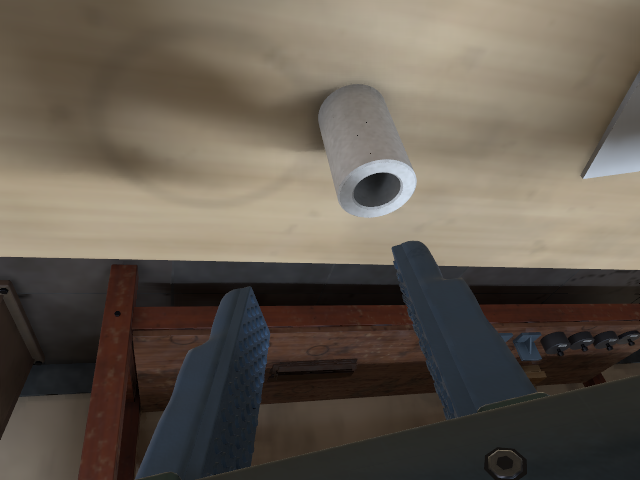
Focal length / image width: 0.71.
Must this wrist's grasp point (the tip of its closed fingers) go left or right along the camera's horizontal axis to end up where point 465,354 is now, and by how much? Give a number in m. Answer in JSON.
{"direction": "right", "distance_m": 0.026}

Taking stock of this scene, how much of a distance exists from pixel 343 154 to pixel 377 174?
0.024 metres

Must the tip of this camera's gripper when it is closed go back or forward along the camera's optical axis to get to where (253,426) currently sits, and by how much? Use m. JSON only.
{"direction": "back", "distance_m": 0.036}

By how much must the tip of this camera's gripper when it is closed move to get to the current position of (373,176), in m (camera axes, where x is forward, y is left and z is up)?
(0.036, -0.019, 0.043)

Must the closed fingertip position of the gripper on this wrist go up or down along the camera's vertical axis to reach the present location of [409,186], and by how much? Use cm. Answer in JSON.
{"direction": "up", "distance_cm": 3.7}

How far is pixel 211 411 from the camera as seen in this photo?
98mm

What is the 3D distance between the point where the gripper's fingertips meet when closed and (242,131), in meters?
0.087

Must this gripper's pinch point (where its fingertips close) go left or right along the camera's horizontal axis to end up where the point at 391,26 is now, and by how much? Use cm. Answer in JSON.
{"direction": "right", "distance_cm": 2.4}

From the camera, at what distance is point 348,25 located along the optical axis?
16.9 cm

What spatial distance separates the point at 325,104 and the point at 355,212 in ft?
0.159

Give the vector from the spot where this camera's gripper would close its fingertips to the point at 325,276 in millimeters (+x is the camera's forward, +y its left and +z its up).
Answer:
(1585, -18, -121)

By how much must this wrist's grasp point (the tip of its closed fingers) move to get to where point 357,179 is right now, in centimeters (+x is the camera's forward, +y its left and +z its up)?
(1.2, -1.1, 3.9)

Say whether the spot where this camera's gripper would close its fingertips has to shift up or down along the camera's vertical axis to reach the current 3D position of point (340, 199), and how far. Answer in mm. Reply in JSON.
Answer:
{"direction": "up", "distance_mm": 32}

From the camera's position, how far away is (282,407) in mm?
2060

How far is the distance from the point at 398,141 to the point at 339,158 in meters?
0.023

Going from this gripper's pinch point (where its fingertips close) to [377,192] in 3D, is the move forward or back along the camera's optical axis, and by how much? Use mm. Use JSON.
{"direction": "forward", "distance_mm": 30}

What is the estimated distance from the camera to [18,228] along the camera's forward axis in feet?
0.727

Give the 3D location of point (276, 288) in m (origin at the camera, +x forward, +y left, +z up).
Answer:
(1.748, 0.166, -0.185)

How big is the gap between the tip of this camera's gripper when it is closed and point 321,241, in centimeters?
11.6

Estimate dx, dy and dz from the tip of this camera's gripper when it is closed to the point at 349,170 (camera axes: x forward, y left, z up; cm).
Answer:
(1.1, -0.8, 4.2)
